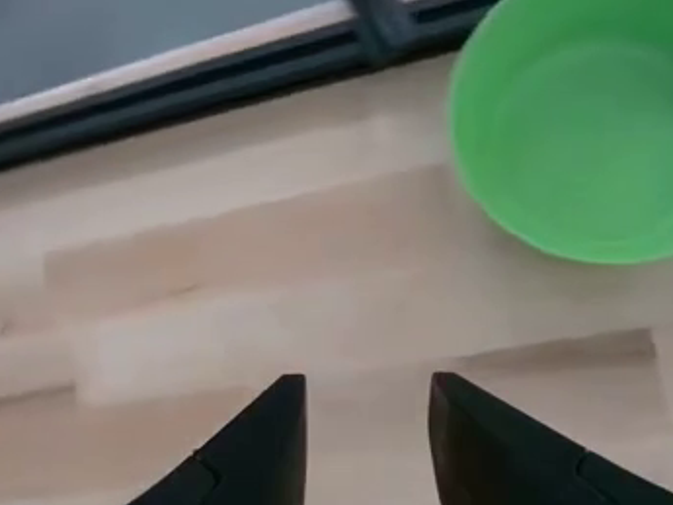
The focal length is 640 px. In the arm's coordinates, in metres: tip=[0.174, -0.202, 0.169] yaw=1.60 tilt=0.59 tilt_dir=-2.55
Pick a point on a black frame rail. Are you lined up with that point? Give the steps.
Black frame rail: at (88, 119)
Spot straight below the gripper: (484, 398)
Offset right in the image: about -0.204 m
Offset up in the image: about 0.150 m
Image right, in the arm's axes = (cos(yaw), sin(yaw)) = (cos(1.60), sin(1.60)) = (-0.029, 1.000)
Image up, in the arm's axes = (-sin(yaw), cos(yaw)) = (-1.000, -0.029)
Move = offset right * image right + offset up * image up = -0.204 * (-0.029, 1.000) + 0.150 * (-1.000, -0.029) = (-0.144, -0.208) m
Target = tip + move = (0.174, -0.202) + (-0.144, -0.208) = (0.030, -0.410) m
Length of the move = sqrt((-0.144)^2 + (-0.208)^2) = 0.253 m
Lined up (within 0.02 m)? 0.253 >= 0.02, so no
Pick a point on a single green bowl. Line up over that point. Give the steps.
Single green bowl: at (627, 106)
Spot straight below the gripper: (484, 398)
Offset right in the image: about 0.064 m
Offset up in the image: about 0.125 m
Image right, in the arm's axes = (cos(yaw), sin(yaw)) = (cos(1.60), sin(1.60)) = (-0.029, 1.000)
Image up, in the arm's axes = (-sin(yaw), cos(yaw)) = (-1.000, -0.029)
Move = offset right * image right + offset up * image up = 0.064 * (-0.029, 1.000) + 0.125 * (-1.000, -0.029) = (-0.127, 0.060) m
Target = tip + move = (0.174, -0.202) + (-0.127, 0.060) = (0.047, -0.142) m
Length of the move = sqrt((-0.127)^2 + 0.060^2) = 0.140 m
Lined up before the move (within 0.02 m)? 0.140 >= 0.02, so no
